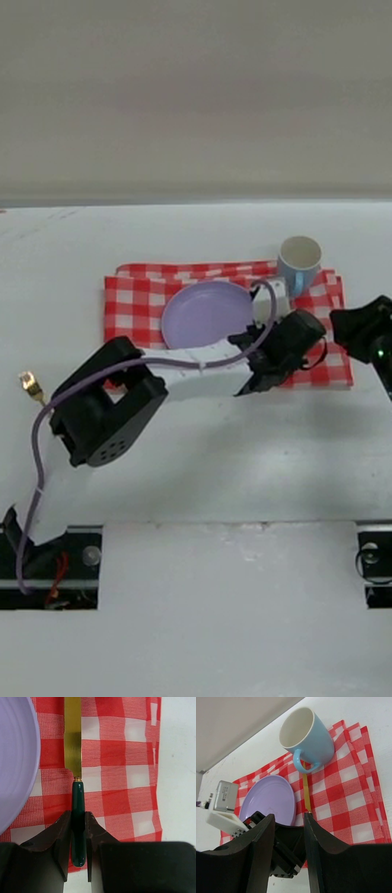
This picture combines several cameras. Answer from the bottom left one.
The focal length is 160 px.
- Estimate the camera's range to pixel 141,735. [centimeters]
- 20.0 centimeters
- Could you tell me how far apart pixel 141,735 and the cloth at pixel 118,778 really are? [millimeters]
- 62 millimeters
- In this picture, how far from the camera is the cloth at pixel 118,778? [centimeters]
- 18.8 centimeters
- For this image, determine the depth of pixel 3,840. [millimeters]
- 137 millimeters
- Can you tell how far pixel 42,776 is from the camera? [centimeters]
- 15.4 centimeters
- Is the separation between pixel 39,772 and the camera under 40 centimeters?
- yep
